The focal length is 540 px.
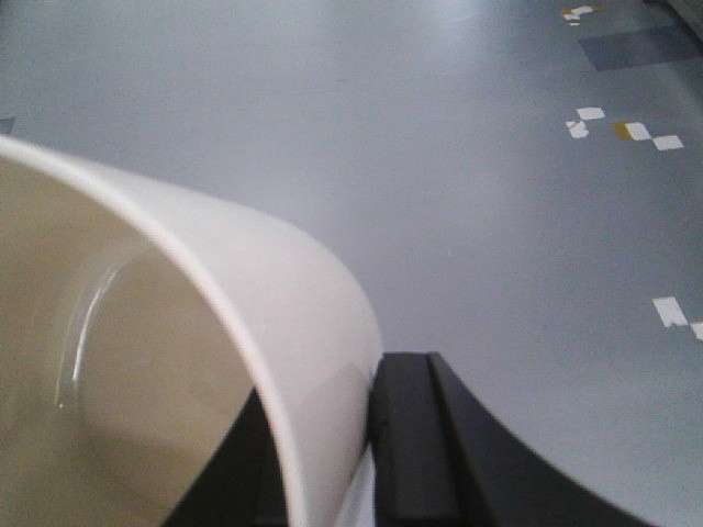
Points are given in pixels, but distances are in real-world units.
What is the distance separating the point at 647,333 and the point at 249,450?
1233mm

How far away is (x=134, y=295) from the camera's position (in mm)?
171

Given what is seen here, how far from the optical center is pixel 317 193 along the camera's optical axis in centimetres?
150.3

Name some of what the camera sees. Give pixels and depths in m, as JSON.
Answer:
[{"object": "white bin", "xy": [288, 288], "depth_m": 0.101}]

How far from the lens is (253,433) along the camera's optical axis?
0.087m

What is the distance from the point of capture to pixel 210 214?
0.105m

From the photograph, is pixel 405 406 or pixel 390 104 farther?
pixel 390 104

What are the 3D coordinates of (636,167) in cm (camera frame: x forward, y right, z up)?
(139.1, 72.7, 19.9)

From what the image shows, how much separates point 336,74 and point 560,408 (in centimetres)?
125.2

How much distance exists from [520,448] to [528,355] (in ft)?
3.562

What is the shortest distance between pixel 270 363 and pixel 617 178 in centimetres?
152.9

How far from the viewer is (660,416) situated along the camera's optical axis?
37.22 inches

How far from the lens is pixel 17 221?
13.7 centimetres

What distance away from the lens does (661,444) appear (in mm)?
913

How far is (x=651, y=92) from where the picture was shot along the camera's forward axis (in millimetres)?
1398

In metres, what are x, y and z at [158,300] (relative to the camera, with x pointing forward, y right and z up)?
(0.171, -0.060, -0.017)

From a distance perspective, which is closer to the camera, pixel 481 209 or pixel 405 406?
pixel 405 406

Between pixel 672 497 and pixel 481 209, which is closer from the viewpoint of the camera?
pixel 672 497
